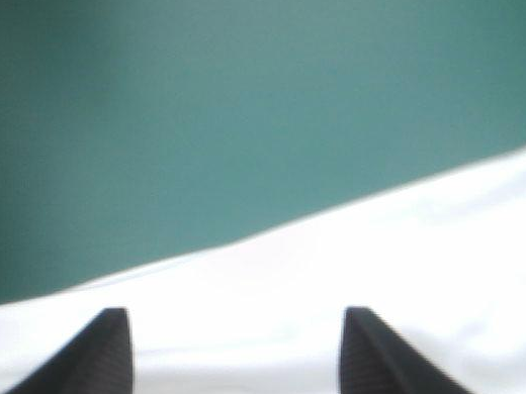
How far does the white cloth at (452, 254) sit to either side of the jaws? (in centimetres)

12.6 cm right.

Let me know the depth of the white cloth at (452, 254). (in centimetres)

29.3 cm.

